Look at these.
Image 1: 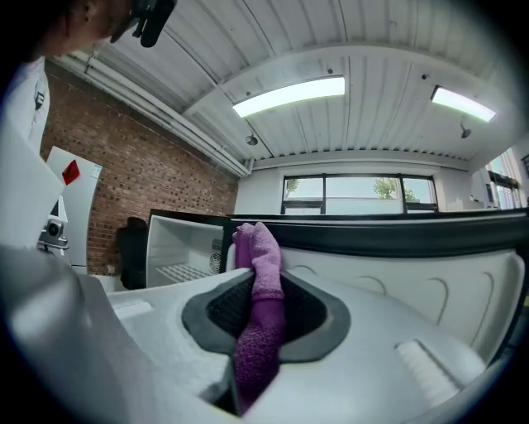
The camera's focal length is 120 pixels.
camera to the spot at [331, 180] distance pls 2.33 m
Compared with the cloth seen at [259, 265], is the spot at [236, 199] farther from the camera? yes
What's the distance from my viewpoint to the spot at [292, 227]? 0.12 m
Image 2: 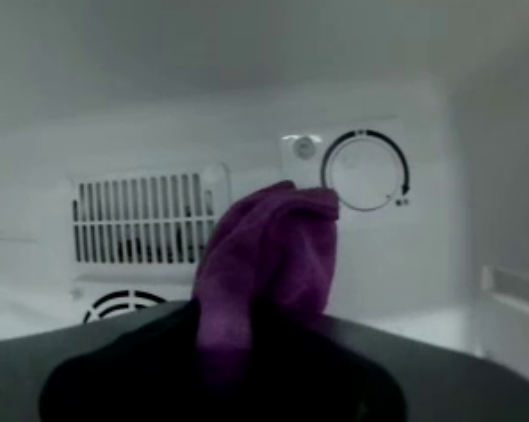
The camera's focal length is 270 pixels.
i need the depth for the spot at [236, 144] 0.12 m
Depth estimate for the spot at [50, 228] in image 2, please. 0.12 m
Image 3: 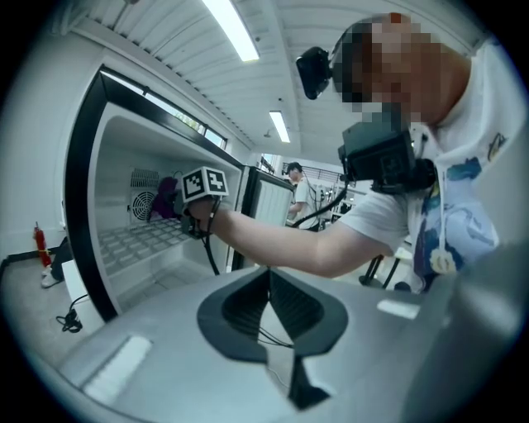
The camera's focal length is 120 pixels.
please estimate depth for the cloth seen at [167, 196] 0.26 m
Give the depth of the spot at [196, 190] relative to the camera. 0.23 m
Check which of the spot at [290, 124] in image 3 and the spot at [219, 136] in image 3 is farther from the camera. the spot at [219, 136] in image 3
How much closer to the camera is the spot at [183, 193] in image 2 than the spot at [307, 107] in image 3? 1.65 m
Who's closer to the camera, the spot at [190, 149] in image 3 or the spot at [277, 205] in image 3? the spot at [190, 149] in image 3
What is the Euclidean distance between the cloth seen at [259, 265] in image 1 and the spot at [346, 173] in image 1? 2.79 m
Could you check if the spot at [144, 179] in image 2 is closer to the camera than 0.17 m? yes
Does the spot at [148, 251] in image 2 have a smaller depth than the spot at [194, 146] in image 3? yes
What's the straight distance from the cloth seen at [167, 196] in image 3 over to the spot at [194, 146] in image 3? 0.18 m
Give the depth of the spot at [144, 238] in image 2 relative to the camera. 0.12 m
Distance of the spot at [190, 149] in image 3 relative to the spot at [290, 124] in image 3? 2.96 m
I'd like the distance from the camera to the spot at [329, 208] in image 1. 2.27 m
